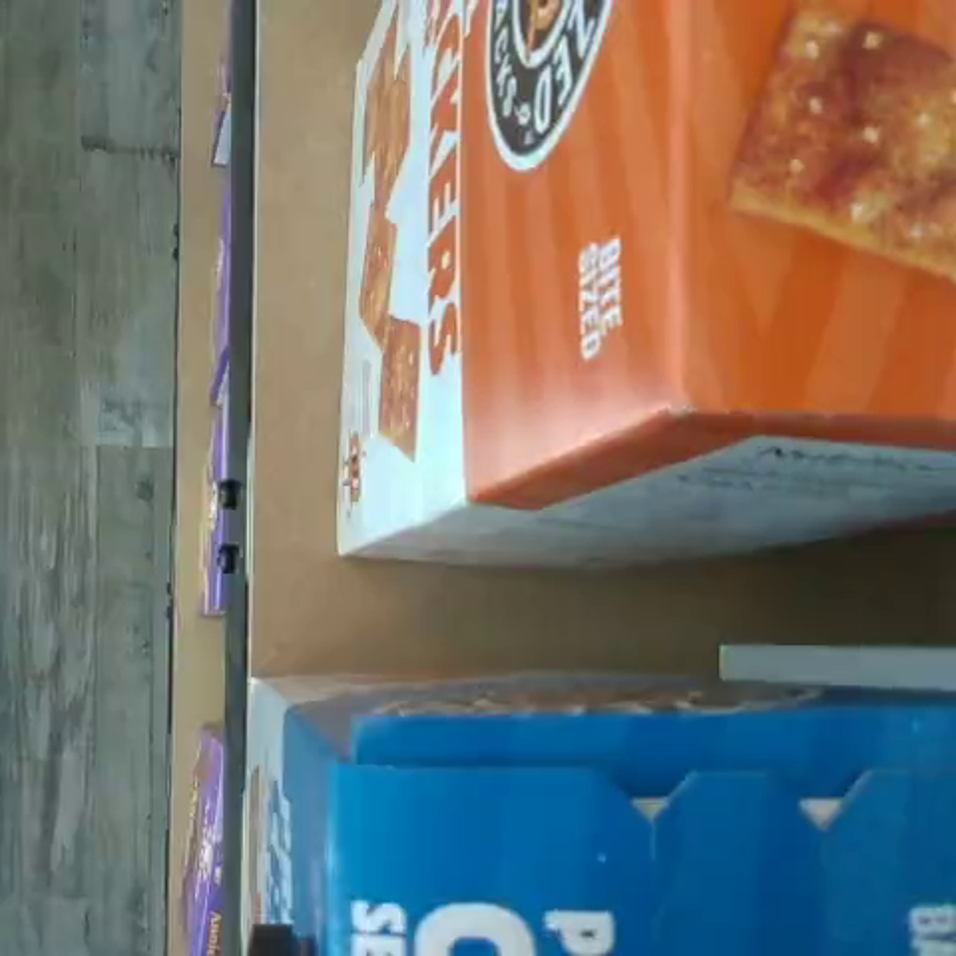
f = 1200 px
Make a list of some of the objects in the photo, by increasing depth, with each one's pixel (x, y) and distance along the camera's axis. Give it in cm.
1. orange cracker box: [630, 279], 13.1 cm
2. purple chocolate bar: [202, 881], 77.8 cm
3. purple chocolate bar: [220, 323], 83.1 cm

